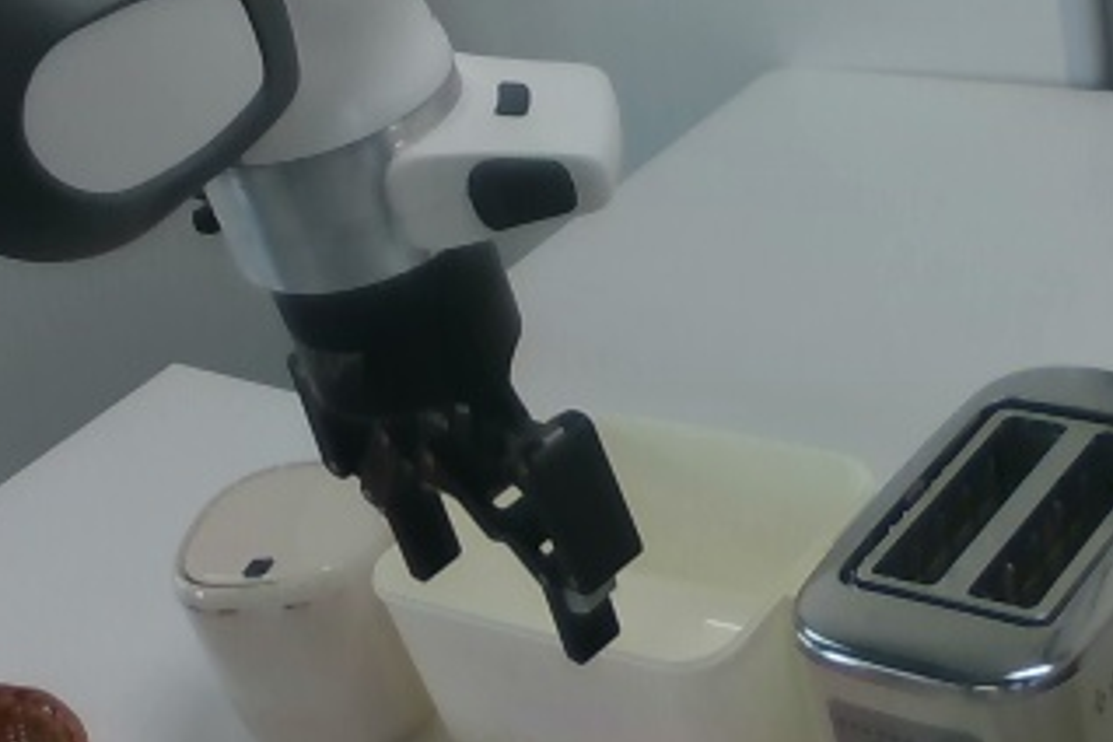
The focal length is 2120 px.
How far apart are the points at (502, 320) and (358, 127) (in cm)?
9.6
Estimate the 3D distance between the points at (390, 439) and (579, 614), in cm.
8.9
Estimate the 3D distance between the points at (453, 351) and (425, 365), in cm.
1.0
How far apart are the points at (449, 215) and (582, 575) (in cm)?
13.1
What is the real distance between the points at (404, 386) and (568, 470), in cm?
5.9
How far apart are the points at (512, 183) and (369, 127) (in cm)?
4.6
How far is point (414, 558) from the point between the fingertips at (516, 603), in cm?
4.6
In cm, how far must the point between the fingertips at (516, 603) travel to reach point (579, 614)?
5.9
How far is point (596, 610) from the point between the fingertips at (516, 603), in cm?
6.1
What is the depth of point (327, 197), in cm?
63.4
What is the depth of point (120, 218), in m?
0.572
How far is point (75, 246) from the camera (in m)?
0.572
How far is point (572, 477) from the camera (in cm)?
69.2
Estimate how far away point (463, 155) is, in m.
0.638
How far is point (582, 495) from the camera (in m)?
0.697
